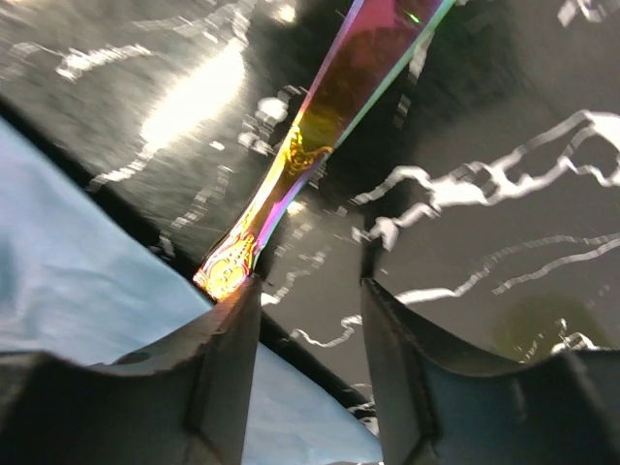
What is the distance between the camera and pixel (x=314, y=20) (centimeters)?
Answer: I'd say 9.6 cm.
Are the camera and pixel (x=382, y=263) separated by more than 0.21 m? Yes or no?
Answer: no
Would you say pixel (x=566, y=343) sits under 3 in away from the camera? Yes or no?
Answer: no
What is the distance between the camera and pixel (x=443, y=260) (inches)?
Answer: Roughly 5.6 in from the viewpoint.
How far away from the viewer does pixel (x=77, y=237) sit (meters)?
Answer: 0.139 m.
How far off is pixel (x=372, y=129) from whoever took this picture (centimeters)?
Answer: It's about 11.3 cm away.
